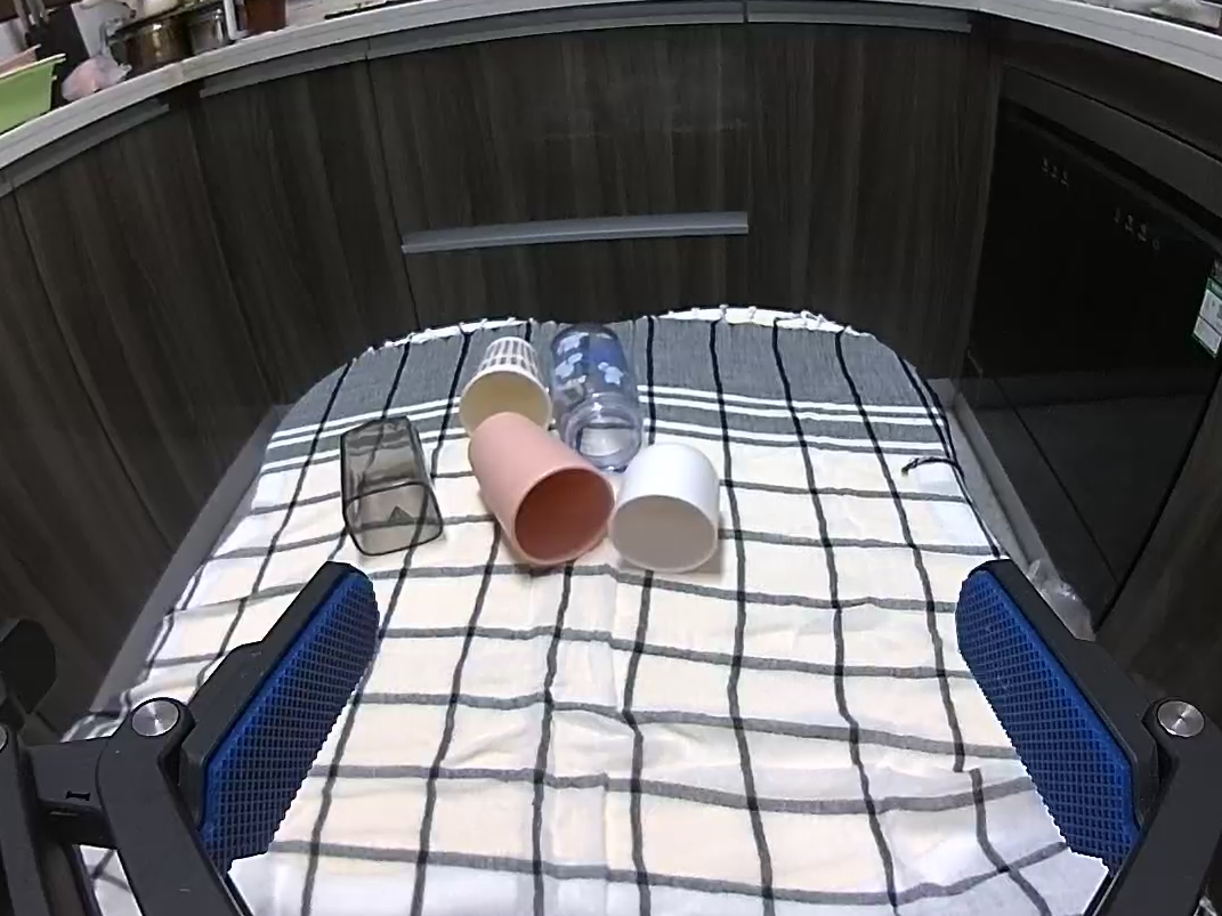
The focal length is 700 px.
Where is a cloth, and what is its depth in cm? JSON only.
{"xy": [728, 810], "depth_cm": 29.0}
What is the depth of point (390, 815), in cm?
28.4
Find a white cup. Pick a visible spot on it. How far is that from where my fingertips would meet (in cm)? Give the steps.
Where the fingertips would meet: pixel (672, 559), depth ≈ 12.9 cm
White cup: pixel (665, 521), depth ≈ 41.2 cm
Forward = object depth - fingertip depth = 41.2 - 12.9 = 28.3 cm
Right of the fingertips ≈ -0.2 cm
Down from the fingertips ≈ 5.6 cm
Total distance = √(forward² + right² + down²) = √(28.3² + (-0.2)² + 5.6²) = 28.8 cm
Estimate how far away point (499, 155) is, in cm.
104.2
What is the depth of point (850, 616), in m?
0.39
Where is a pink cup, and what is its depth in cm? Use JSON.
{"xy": [551, 501], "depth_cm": 45.2}
